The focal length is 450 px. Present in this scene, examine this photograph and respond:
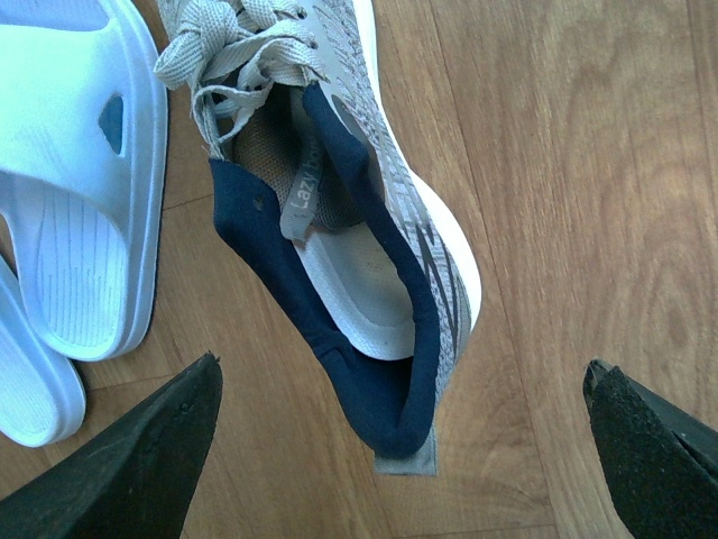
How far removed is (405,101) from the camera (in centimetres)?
23.5

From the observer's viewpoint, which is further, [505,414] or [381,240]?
[505,414]

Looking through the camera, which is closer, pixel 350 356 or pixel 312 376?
pixel 350 356

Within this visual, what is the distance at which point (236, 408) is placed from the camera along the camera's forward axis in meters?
0.311

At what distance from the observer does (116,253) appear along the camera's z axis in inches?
10.76

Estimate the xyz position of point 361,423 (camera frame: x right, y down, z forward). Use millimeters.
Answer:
(1, 48, 146)

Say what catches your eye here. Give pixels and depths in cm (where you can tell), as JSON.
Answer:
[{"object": "grey sneaker", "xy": [370, 225], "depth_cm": 14.8}, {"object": "blue slide", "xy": [79, 202]}]

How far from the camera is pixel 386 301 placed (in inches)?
8.28

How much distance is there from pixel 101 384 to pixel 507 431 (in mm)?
288

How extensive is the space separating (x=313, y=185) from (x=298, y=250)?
0.106ft

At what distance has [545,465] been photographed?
0.900 feet

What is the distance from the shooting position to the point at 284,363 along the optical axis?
293 mm

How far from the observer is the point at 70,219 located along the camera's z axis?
0.273 meters

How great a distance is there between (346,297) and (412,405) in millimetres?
81

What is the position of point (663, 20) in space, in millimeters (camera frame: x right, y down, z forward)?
(140, -117, 204)

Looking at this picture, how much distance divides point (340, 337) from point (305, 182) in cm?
7.2

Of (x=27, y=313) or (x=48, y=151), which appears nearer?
(x=48, y=151)

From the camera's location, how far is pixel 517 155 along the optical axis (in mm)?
231
